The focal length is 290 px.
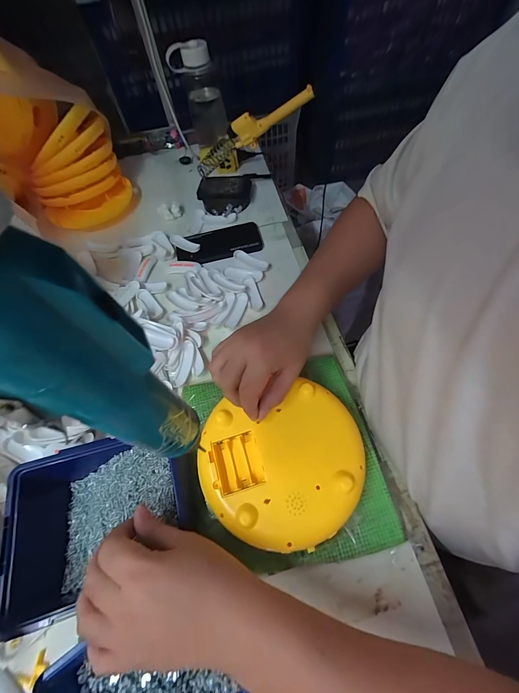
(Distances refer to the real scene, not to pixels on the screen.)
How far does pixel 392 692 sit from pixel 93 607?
0.210 metres

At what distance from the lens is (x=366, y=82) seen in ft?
4.166

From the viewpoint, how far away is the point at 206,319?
1.529 ft

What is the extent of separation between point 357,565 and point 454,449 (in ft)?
0.549

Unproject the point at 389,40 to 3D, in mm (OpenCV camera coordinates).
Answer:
(528, -1245, 1179)

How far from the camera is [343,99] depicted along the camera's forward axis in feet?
4.254

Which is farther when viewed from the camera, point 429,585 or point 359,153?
point 359,153

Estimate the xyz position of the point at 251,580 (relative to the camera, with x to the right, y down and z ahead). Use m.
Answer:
(-0.006, 0.184, 0.228)

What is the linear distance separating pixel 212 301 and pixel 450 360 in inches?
13.64

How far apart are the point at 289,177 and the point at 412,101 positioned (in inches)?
24.43

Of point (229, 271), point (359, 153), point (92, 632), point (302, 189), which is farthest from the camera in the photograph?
point (359, 153)

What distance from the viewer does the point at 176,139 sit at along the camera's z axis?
731 mm

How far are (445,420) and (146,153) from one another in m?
0.832

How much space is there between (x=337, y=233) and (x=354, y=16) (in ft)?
4.413

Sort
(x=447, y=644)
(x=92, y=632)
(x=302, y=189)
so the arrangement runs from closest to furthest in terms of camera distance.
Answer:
(x=92, y=632)
(x=447, y=644)
(x=302, y=189)

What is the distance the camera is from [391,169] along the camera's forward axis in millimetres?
325

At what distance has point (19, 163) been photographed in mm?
570

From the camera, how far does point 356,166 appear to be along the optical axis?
1550 mm

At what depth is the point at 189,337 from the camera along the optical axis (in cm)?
44.2

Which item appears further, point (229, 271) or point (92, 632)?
point (229, 271)

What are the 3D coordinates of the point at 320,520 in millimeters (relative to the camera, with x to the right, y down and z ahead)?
(59, 168, 281)

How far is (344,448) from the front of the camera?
0.314 meters

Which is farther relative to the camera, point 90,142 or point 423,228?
point 90,142
